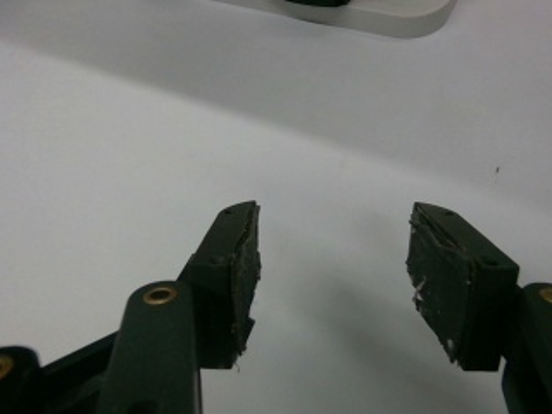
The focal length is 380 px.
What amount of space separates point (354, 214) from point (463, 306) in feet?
0.250

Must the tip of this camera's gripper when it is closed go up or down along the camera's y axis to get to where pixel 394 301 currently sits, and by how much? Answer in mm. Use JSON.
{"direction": "down", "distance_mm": 25}

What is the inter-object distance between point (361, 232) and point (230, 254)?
0.251 ft

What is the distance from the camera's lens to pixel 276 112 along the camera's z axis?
177 millimetres

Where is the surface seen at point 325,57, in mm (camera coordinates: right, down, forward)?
(25, -76, 190)

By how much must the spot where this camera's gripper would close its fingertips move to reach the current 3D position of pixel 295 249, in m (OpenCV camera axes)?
(-0.009, 0.009, 0.029)

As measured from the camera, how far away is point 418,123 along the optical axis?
160 millimetres

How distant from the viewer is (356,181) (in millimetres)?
150

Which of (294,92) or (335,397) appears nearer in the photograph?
(335,397)

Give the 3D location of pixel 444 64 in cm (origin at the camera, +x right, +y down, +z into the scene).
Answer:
(8.1, -6.8, 17.4)

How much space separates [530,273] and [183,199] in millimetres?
133

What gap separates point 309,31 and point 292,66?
0.091 ft

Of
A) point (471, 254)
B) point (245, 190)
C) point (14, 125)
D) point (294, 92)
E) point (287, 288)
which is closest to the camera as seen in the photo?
point (471, 254)

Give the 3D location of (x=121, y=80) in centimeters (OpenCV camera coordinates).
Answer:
(-8.3, -6.9, 20.8)

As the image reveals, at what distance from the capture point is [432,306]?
0.273 feet

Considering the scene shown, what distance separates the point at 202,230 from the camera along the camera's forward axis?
151mm

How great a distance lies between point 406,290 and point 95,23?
0.792 feet

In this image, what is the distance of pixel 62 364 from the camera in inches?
2.47

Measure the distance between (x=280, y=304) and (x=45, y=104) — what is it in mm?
171

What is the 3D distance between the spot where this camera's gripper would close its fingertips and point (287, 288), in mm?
34

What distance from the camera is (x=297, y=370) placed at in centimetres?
11.9

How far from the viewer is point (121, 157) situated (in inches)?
7.05

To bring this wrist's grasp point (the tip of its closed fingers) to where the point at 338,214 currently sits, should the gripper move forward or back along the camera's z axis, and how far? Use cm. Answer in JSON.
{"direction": "forward", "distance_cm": 3.3}

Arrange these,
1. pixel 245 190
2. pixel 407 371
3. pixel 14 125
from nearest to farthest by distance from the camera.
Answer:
pixel 407 371, pixel 245 190, pixel 14 125

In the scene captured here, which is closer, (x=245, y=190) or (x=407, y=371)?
(x=407, y=371)

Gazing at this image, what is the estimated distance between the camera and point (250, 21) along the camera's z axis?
0.707 feet
